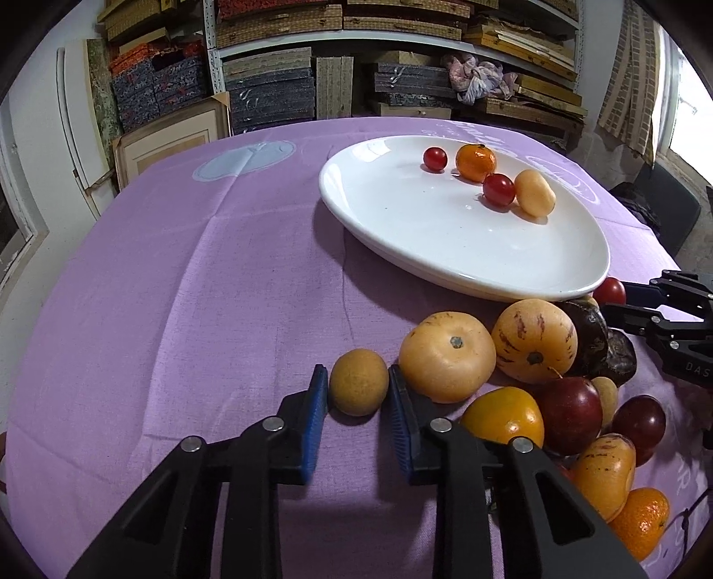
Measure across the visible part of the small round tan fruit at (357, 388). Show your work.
True span ≈ 3.0 cm
Endpoints: (353, 416), (364, 349)
Apparent span = √((364 - 353)² + (416 - 349)²) = 68 px
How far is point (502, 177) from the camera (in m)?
0.21
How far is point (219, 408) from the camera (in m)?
0.12
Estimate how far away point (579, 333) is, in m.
0.11
